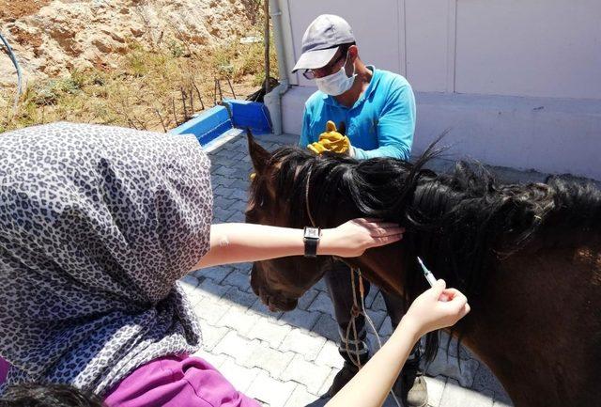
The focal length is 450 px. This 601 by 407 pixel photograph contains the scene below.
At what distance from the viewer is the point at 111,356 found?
2.98 feet

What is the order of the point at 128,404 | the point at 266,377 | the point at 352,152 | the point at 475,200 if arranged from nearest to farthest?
the point at 128,404, the point at 475,200, the point at 352,152, the point at 266,377

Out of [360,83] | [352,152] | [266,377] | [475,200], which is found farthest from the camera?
[266,377]

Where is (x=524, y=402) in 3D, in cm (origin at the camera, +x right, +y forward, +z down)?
(70, 139, 62)

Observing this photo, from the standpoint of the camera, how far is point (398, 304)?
7.45ft

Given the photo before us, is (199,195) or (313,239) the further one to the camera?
(313,239)

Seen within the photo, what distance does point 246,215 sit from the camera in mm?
1940

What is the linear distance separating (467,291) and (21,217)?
3.97 feet

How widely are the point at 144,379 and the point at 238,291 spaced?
3.08 meters

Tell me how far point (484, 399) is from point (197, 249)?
242 centimetres

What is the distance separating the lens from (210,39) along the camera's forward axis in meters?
10.4

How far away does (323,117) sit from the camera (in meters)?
2.45

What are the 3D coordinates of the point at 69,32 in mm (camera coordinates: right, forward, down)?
(-4572, 8805, -3375)

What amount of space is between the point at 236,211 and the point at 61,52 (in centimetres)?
628

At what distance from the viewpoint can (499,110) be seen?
470 centimetres

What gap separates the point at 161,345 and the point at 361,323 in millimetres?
1671

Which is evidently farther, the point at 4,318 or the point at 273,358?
the point at 273,358

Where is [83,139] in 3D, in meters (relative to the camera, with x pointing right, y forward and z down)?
(-0.43, 0.88, -0.13)

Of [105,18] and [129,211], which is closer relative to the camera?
[129,211]

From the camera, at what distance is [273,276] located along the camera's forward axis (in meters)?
2.16

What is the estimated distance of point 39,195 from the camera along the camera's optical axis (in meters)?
0.81

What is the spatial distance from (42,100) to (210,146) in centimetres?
348

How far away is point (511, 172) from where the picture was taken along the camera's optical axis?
487 cm
